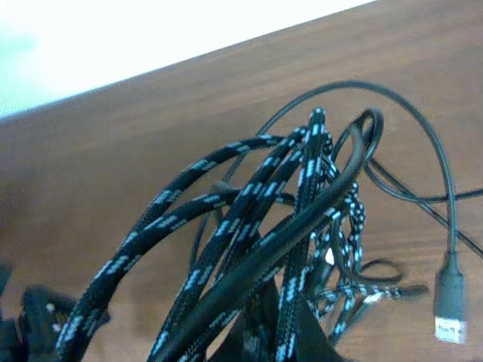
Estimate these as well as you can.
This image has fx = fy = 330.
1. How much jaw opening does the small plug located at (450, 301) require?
0.028 m
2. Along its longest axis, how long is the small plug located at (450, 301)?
0.087 m
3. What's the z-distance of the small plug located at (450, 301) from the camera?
0.324 m
